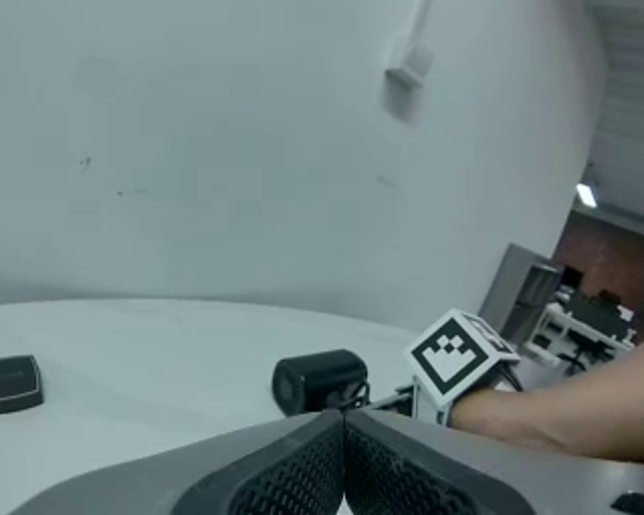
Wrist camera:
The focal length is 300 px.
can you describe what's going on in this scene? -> a gripper faces a table with a curved edge next to a plain wall, with a couple of dark objects on the table. someone's bare arm reaches in from the right, with a marker cube by the wrist. an office area with desks and a chair is visible in the background.
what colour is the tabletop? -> the tabletop is white.
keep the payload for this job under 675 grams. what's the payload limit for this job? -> the payload has to stay under 675 grams.
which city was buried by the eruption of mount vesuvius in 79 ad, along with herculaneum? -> pompeii
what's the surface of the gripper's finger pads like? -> a dark, bumpy mesh-like texture
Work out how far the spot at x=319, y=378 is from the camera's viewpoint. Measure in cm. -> 34.5 cm.
